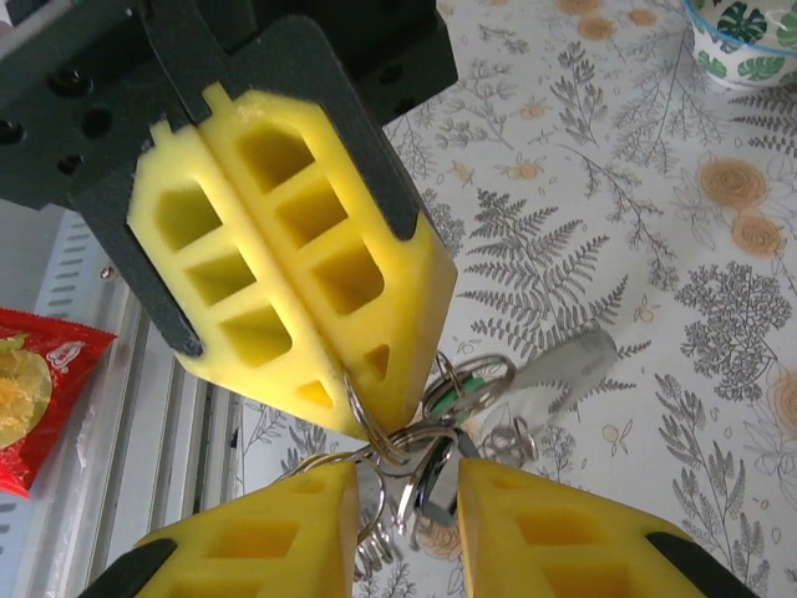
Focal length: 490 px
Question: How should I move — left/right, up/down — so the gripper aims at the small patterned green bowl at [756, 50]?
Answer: Approximately 21.6 cm to the right and 8.5 cm up.

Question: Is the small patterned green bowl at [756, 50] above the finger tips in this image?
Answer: Yes.

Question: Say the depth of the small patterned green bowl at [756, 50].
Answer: Approximately 29.3 cm.

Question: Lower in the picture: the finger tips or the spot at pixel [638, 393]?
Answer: In the picture, the finger tips appear lower than the spot at pixel [638, 393].

